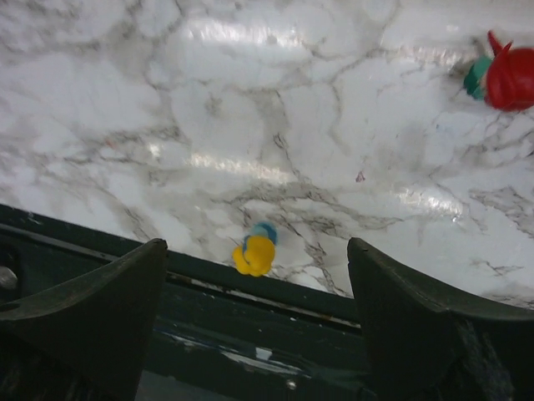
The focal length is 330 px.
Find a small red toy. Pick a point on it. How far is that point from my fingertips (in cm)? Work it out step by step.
Where the fingertips would meet: pixel (255, 245), depth ≈ 14.9 cm
Small red toy: pixel (501, 81), depth ≈ 17.5 cm
Forward = object depth - fingertip depth = 17.5 - 14.9 = 2.6 cm
Right of the fingertips ≈ 13.2 cm
Down from the fingertips ≈ -8.5 cm
Straight-line distance = sqrt(forward^2 + right^2 + down^2) = sqrt(2.6^2 + 13.2^2 + (-8.5)^2) = 15.9 cm
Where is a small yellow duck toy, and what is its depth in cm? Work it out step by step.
Position in the image: (253, 256)
Opposite edges: (242, 245), (274, 252)
Size in pixels = sqrt((274 - 242)^2 + (252 - 245)^2) = 33 px
True size ≈ 2.5 cm
Depth = focal length * true size / size in pixels = 330 * 2.5 / 33 = 25.0 cm
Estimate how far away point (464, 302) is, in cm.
7.5
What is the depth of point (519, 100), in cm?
17.8
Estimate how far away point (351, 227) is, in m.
0.270
